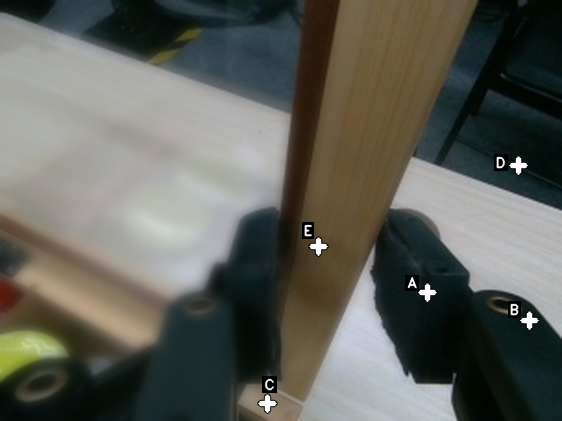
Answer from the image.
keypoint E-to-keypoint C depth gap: 9.4 cm
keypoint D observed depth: 119.8 cm
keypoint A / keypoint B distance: 1.6 cm
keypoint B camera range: 6.5 cm
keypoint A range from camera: 7.2 cm
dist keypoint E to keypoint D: 132.9 cm
